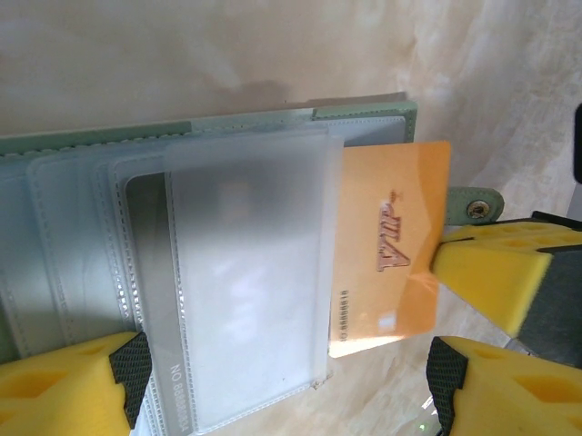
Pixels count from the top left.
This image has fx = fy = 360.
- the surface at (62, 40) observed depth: 70 millimetres
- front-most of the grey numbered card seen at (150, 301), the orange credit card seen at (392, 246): the grey numbered card
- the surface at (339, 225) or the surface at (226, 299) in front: the surface at (226, 299)
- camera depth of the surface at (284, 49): 103 millimetres
